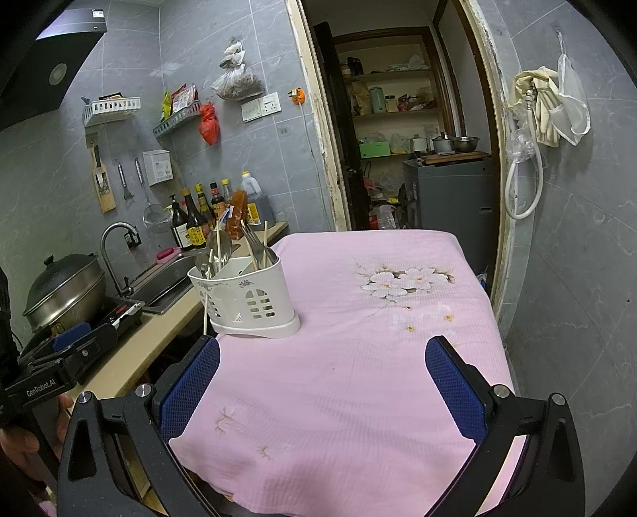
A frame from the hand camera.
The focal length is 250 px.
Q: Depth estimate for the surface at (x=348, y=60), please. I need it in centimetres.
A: Roughly 154.3 cm.
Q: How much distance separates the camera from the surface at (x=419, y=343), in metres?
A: Roughly 0.316 m.
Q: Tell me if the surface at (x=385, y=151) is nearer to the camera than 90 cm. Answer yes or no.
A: No.
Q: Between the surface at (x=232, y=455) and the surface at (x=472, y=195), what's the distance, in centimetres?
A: Roughly 140.4 cm.
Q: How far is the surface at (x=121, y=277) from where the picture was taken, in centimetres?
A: Roughly 74.7 cm.
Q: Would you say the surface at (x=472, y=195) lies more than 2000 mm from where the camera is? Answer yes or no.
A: No.
